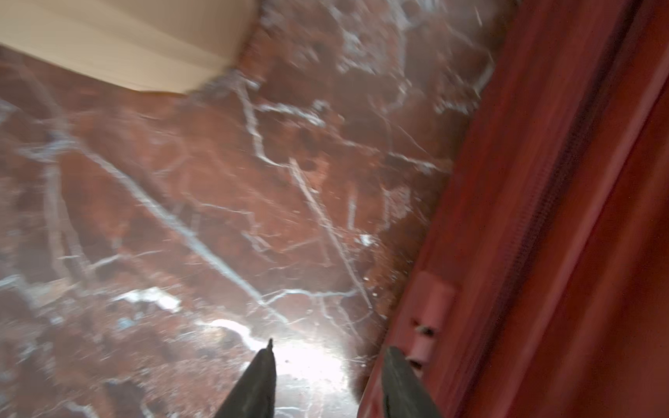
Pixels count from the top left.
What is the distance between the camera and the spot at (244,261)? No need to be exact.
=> Approx. 9 inches
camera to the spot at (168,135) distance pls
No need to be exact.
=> Approx. 8 inches
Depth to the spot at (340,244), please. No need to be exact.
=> Approx. 9 inches
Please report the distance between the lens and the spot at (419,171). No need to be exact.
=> Approx. 9 inches
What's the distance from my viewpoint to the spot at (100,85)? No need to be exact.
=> Approx. 8 inches
